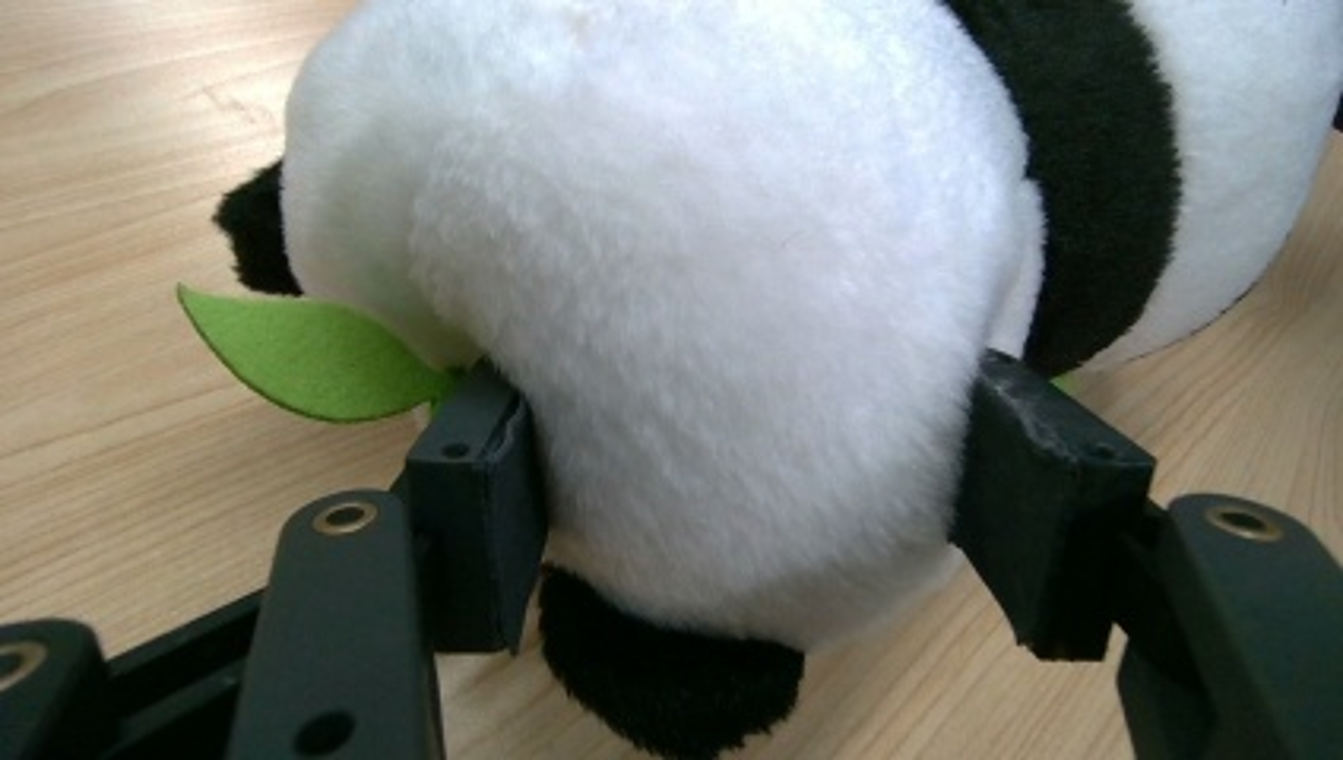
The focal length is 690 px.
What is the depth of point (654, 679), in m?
0.105
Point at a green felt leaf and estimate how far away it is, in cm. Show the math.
Location: (305, 353)
Edges: (299, 413), (322, 301)
Size in pixels = √((322 - 299)² + (413 - 301)²) = 114 px
Actual size ≈ 2.0 cm
Depth = focal length × actual size / size in pixels = 690 × 2.0 / 114 = 12.1 cm
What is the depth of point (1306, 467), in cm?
21.5
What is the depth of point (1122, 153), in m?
0.116
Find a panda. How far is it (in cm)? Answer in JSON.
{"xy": [714, 286], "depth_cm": 9.3}
